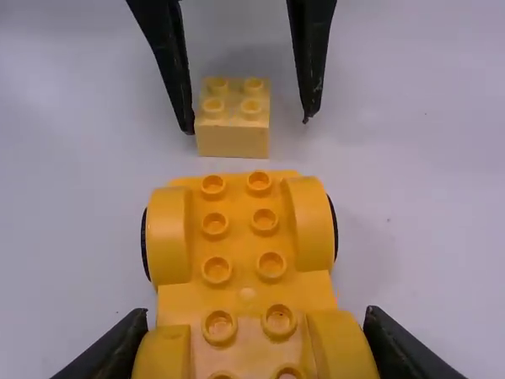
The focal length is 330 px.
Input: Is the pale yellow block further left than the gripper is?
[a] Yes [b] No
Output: a
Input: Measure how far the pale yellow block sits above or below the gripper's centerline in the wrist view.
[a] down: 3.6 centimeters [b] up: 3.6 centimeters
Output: b
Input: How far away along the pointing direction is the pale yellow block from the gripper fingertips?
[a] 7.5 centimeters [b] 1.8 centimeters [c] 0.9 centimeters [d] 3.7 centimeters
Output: a
